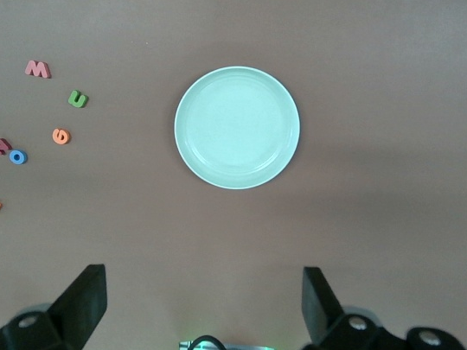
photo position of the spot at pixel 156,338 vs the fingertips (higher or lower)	lower
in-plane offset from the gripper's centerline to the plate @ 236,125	right 26 mm, up 58 mm
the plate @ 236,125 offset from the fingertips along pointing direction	396 mm
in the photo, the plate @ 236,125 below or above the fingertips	above
